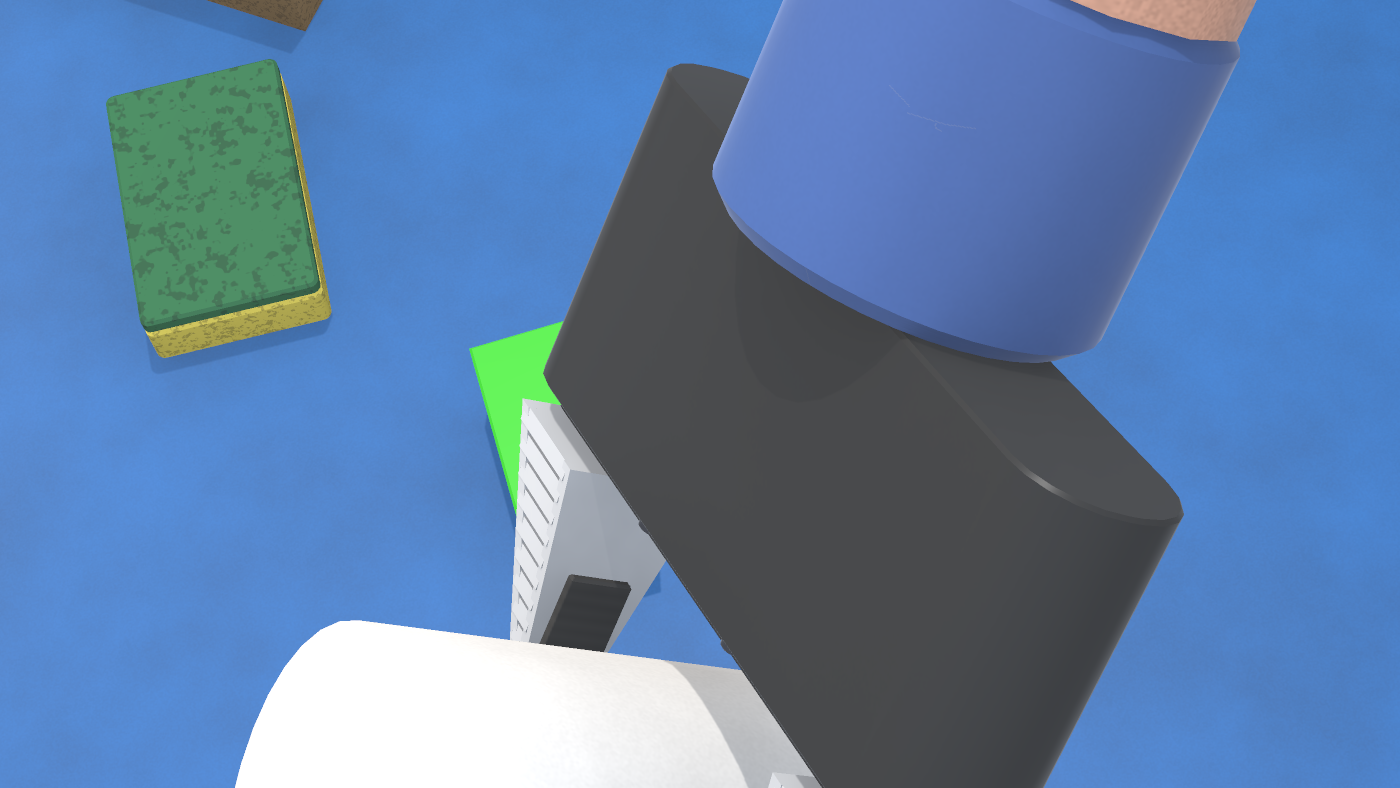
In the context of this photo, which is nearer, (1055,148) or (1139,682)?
(1055,148)

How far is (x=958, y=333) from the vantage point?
0.417 metres

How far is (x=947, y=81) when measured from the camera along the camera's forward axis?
0.405 meters

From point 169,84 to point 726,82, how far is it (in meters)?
0.517

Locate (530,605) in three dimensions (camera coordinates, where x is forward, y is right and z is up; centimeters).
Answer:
(51.0, -2.9, -3.6)

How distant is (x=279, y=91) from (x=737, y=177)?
0.568 metres

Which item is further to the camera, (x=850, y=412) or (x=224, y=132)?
(x=224, y=132)

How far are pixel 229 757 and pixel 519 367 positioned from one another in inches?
5.74

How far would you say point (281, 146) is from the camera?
0.965 metres

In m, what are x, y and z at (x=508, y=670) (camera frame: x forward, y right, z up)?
(0.460, -0.029, -0.042)

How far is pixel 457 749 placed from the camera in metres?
0.439

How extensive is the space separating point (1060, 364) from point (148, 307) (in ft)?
0.941

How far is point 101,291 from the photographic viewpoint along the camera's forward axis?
976 millimetres

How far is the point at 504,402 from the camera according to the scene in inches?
35.42

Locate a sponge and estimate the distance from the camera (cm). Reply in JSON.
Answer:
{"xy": [217, 209], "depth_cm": 95.7}

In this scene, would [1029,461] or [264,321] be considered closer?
[1029,461]

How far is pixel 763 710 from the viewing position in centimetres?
48.1

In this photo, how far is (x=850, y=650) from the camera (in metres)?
0.417
